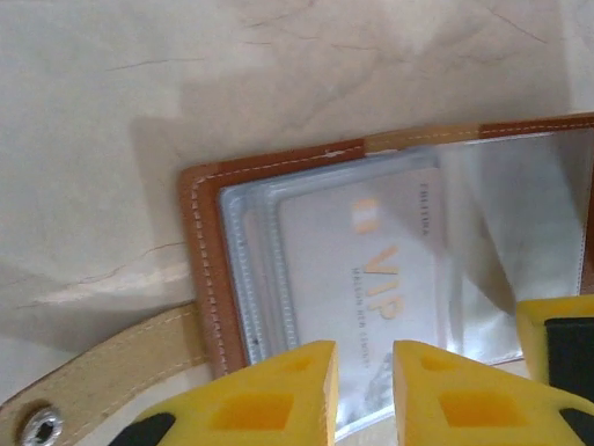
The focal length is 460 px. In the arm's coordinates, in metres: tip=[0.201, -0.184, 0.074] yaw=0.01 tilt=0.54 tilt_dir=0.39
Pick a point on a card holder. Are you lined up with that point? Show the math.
Card holder: at (366, 242)
Going straight down, the gripper lands at: (279, 270)
Offset right in the picture ≈ 0.028 m
Offset up in the picture ≈ 0.005 m
Picture right, in the arm's axes = (cos(yaw), sin(yaw)) = (cos(0.01), sin(0.01)) = (1.000, 0.010)
Picture up, in the arm's axes = (-sin(yaw), cos(yaw)) = (-0.010, 1.000)
Move = offset right × picture right + offset up × picture up = 0.028 × (1.000, 0.010) + 0.005 × (-0.010, 1.000) = (0.028, 0.005) m
Goal = tip + move = (0.201, -0.184) + (0.028, 0.005) = (0.229, -0.179) m
Distance to move = √(0.028² + 0.005²) = 0.028 m
Lined up (within 0.02 m)? 0.028 ≥ 0.02, so no
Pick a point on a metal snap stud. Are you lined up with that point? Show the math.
Metal snap stud: at (42, 428)
Going straight down, the gripper lands at: (279, 270)
Offset right in the picture ≈ -0.063 m
Offset up in the picture ≈ -0.023 m
Picture right, in the arm's axes = (cos(yaw), sin(yaw)) = (cos(0.01), sin(0.01)) = (1.000, 0.010)
Picture up, in the arm's axes = (-sin(yaw), cos(yaw)) = (-0.010, 1.000)
Move = offset right × picture right + offset up × picture up = -0.063 × (1.000, 0.010) + (-0.023) × (-0.010, 1.000) = (-0.063, -0.024) m
Goal = tip + move = (0.201, -0.184) + (-0.063, -0.024) = (0.138, -0.208) m
Distance to move = √((-0.063)² + (-0.024)²) = 0.067 m
Lined up (within 0.02 m)? 0.067 ≥ 0.02, so no
